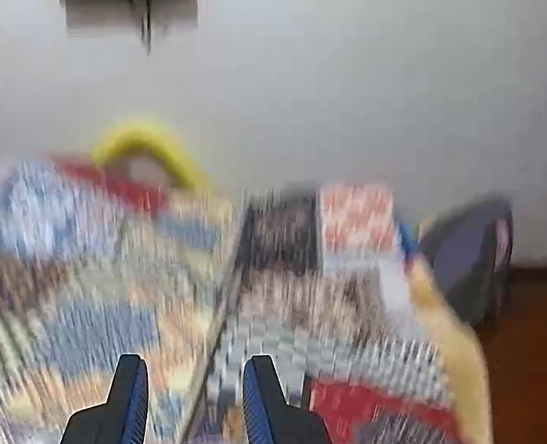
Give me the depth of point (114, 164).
1.51 m.
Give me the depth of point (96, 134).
1.51 m.
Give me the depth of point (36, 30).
1.35 m.
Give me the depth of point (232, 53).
1.42 m.
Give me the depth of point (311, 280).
0.74 m.
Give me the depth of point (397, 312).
0.65 m.
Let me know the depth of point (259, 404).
Depth: 0.10 m.
